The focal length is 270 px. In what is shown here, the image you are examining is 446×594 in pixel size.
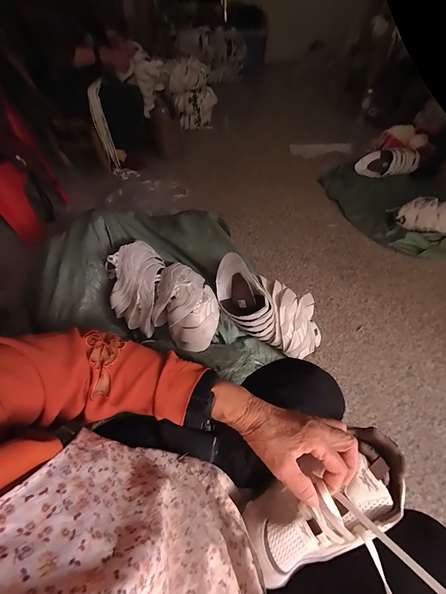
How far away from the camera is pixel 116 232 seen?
81.4 cm

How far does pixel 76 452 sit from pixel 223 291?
0.64 m

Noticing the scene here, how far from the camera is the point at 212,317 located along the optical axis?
774 millimetres

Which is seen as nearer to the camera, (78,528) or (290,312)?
(78,528)

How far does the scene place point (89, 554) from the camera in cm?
17.2

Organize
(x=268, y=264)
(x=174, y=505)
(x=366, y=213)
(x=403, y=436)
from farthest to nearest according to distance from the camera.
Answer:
1. (x=366, y=213)
2. (x=268, y=264)
3. (x=403, y=436)
4. (x=174, y=505)

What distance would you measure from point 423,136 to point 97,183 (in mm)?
1939

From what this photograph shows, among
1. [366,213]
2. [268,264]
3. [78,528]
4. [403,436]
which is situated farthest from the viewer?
[366,213]

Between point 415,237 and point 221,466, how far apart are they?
4.268 ft

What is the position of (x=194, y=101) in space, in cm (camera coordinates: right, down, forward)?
(-19.3, -131.6, 178.3)

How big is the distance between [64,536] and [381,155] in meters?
1.97

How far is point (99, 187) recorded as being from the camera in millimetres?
1374

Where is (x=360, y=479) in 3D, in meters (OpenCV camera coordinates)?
(0.157, 0.208, 0.302)

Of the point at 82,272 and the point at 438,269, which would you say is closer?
the point at 82,272

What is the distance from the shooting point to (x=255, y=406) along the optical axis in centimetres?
30.0

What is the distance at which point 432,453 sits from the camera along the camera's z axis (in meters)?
0.71

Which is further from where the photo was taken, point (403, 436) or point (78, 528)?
point (403, 436)

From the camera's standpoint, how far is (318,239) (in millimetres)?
1270

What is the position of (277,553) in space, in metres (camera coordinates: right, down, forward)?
(0.057, 0.271, 0.281)

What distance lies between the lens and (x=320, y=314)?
3.244 feet

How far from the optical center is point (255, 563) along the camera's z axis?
27.7 cm

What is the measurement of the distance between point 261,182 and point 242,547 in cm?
167.2

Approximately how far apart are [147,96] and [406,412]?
67.58 inches
